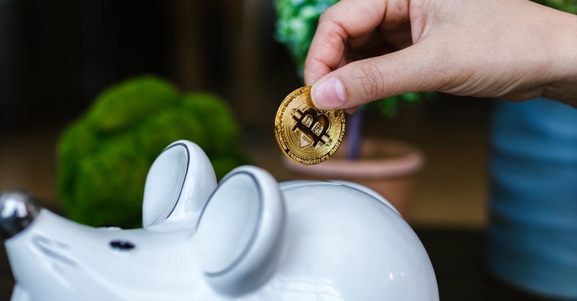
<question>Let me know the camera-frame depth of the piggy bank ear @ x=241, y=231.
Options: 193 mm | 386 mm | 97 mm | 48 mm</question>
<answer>386 mm</answer>
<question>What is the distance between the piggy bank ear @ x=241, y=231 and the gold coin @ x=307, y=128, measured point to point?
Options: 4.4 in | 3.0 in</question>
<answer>4.4 in</answer>
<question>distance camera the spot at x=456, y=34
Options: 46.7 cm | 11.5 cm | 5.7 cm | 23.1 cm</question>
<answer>46.7 cm</answer>
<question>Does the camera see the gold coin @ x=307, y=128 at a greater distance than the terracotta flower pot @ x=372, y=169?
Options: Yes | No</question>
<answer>No</answer>
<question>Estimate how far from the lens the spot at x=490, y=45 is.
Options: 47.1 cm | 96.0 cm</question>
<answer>47.1 cm</answer>
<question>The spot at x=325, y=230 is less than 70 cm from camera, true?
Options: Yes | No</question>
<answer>Yes</answer>
